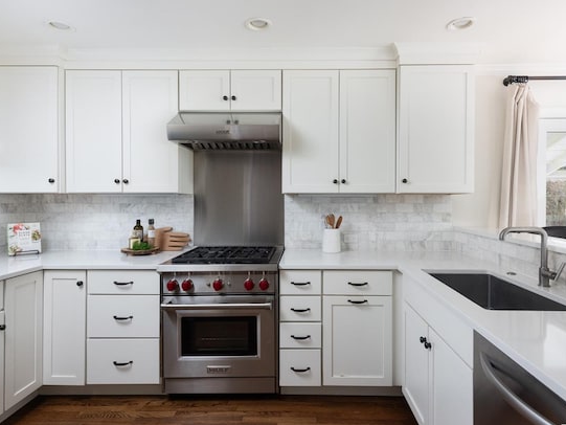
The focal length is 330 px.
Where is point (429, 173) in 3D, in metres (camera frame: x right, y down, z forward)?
(1.06, -0.28, 2.33)

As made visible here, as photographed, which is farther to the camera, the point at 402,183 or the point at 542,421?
the point at 402,183

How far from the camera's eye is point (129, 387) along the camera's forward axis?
7.33 ft

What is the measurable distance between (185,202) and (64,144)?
952 mm

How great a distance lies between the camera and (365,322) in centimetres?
209

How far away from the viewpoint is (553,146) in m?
2.70

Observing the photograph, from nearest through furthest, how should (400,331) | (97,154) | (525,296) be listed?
1. (525,296)
2. (400,331)
3. (97,154)

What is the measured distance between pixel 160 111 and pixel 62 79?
0.75 m

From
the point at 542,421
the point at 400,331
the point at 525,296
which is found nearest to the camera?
the point at 542,421

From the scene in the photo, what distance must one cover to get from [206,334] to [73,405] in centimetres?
97

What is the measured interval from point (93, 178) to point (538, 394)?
9.05 ft

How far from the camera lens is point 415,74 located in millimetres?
2301

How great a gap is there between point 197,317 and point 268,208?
105 cm

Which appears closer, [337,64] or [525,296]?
[525,296]

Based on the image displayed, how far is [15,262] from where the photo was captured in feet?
7.39

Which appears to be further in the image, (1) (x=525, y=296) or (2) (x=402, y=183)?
(2) (x=402, y=183)

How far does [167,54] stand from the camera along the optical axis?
7.99ft

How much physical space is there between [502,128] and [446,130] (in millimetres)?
767

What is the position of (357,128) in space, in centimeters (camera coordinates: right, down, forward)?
(55, -62, 238)

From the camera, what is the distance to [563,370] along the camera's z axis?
0.76m

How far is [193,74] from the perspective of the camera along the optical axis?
96.3 inches

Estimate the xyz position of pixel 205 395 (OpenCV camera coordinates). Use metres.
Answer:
(-0.52, 1.24, 2.22)

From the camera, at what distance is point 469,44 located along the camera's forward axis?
2.24 metres
